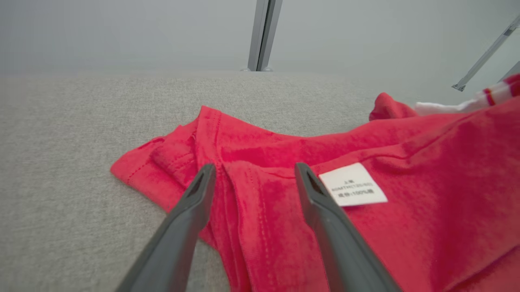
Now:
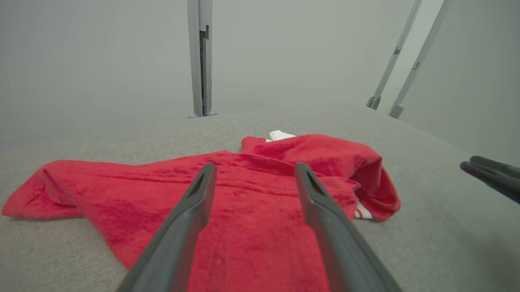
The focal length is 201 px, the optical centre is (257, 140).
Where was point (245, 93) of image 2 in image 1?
[310, 52]
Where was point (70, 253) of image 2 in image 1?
[83, 266]
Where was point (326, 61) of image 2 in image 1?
[419, 26]
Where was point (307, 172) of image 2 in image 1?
on the gripper
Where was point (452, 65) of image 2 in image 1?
out of view
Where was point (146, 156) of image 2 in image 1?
hidden
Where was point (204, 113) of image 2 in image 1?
[258, 68]
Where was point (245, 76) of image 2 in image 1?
[317, 28]
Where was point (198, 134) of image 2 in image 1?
[270, 94]
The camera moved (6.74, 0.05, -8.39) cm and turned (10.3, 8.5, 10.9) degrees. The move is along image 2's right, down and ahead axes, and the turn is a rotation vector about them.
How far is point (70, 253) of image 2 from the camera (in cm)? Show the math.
Same point in image 1: (83, 266)
Lens distortion: too large to triangulate
Depth ≈ 14.8 cm
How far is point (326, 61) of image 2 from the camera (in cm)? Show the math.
Same point in image 1: (419, 26)
Lens distortion: too large to triangulate
Depth ≈ 80.1 cm
